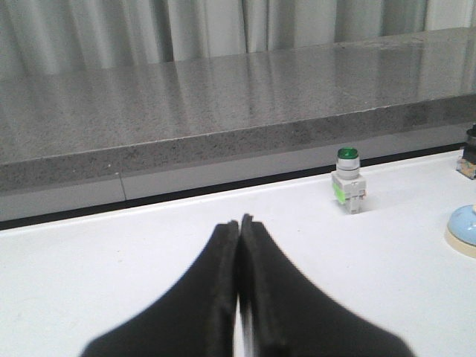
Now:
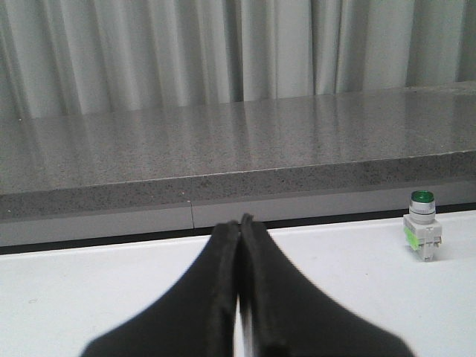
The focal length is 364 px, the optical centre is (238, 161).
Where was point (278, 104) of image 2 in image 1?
[210, 63]
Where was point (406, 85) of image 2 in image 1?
[335, 40]
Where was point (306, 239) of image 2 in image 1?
[241, 202]
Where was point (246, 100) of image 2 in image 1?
[176, 59]
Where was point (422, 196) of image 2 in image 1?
[347, 153]
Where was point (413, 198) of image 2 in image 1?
[339, 156]
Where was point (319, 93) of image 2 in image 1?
[251, 51]
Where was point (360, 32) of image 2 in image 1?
out of view
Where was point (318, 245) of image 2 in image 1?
[253, 207]
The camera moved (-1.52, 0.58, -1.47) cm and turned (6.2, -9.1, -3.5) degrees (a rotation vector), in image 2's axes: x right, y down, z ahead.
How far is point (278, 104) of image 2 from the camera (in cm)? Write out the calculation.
Match in image 1: (210, 63)
Lens distortion: small
Without the rotation = (210, 63) rotated by (-6.2, 9.1, 3.5) degrees = (273, 104)
Shift in x = 273 − 278 = -5 px, too small to triangulate
Depth by eye ≈ 103.1 cm
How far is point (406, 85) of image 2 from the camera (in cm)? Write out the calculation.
Match in image 1: (335, 40)
Lens distortion: small
Without the rotation = (335, 40) rotated by (-6.2, 9.1, 3.5) degrees = (403, 85)
Shift in x = 403 − 406 = -3 px, too small to triangulate
Depth by eye ≈ 117.9 cm
